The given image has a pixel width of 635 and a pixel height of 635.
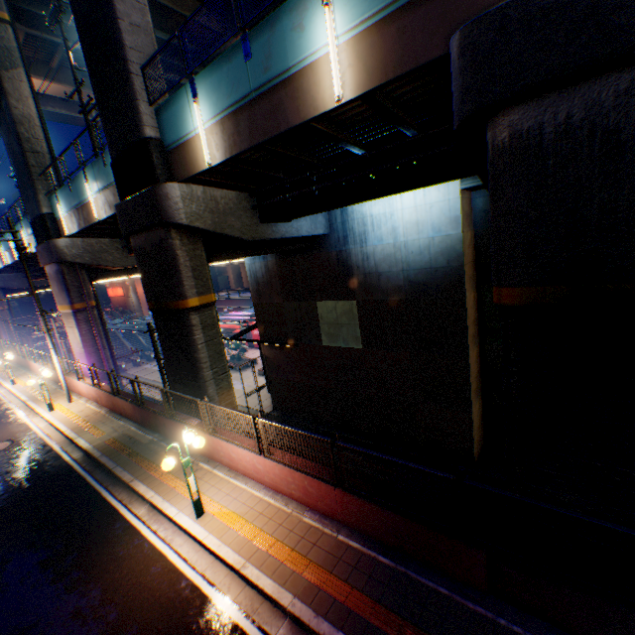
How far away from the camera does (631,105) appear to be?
4.12 metres

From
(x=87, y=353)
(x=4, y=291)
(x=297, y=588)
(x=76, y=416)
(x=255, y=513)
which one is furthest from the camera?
(x=4, y=291)

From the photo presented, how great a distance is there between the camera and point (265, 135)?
28.6 ft

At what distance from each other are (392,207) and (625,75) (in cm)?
1219

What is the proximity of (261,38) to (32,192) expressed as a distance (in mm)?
20075

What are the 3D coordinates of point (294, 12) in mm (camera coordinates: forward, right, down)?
(7281, -535, -6997)

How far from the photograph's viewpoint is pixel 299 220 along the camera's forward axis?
54.0ft

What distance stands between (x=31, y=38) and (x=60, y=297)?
2012 centimetres

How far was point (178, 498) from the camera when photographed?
29.5ft

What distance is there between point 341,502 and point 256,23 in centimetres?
3170

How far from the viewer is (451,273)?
49.6ft

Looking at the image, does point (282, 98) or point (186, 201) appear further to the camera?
point (186, 201)

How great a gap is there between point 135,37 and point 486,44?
11.9 meters

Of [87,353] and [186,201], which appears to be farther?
[87,353]

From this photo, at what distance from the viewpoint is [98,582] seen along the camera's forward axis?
705 centimetres

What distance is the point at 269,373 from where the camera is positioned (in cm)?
2542

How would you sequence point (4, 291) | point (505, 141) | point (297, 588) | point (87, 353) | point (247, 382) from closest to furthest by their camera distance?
1. point (505, 141)
2. point (297, 588)
3. point (87, 353)
4. point (247, 382)
5. point (4, 291)

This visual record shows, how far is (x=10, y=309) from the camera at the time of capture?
42.3m

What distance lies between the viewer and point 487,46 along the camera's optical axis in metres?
4.77

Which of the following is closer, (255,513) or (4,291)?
(255,513)

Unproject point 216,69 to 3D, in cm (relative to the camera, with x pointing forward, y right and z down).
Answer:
(910, -289, -710)

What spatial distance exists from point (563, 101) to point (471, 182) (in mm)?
10151

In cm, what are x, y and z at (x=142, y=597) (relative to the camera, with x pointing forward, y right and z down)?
(657, -363, 580)
